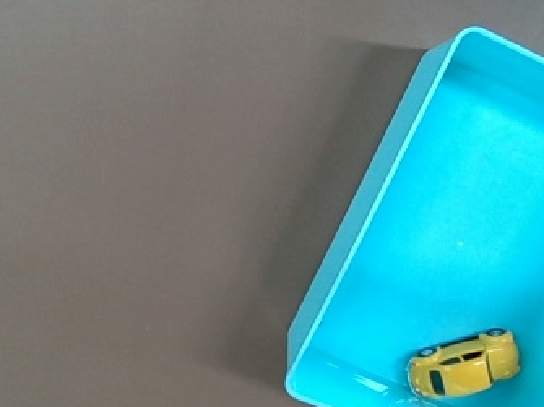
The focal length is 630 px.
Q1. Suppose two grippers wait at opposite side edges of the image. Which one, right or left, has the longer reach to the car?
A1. Left

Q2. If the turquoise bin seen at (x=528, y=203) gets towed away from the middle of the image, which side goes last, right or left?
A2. Left

